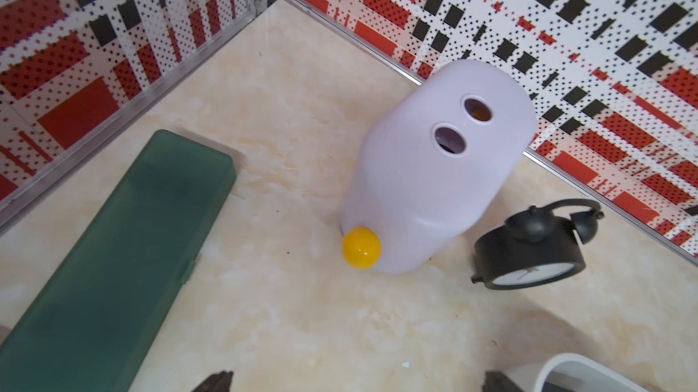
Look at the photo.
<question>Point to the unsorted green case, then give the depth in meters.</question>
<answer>(110, 274), 0.198 metres</answer>
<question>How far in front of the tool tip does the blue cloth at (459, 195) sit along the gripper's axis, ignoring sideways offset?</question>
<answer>This photo doesn't show any blue cloth.</answer>
